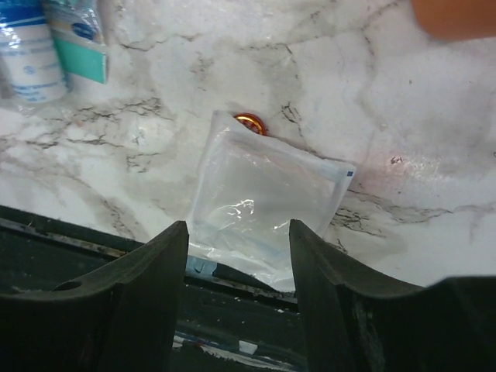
Input: If you faced the camera, which of your ears, right or left, would be farther from the brown bottle at (450, 19)?
Output: right
Input: If the photo were cut along a vertical line running between the white bottle at (33, 71) and the brown bottle at (450, 19), which piece would hold the white bottle at (33, 71), the right or left one?
Output: left
Input: Would a small pan to the left move the white bottle at (33, 71) closer to the edge of the picture?
Output: no
Input: Suppose the brown bottle at (450, 19) and the white bottle at (33, 71) were aligned directly in front of the lens, one behind the other. Which would hide the other, the brown bottle at (450, 19) or the white bottle at (33, 71)?
Output: the brown bottle
